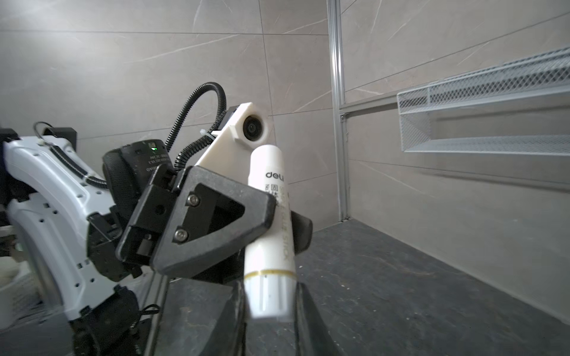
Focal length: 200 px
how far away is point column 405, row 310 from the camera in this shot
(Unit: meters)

0.411 m

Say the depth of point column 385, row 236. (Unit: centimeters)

67.1 cm

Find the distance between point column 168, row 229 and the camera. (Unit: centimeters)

12.4 cm

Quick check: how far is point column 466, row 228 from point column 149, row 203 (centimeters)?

66.7 cm

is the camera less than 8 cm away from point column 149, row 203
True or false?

False

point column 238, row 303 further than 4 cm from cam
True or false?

True

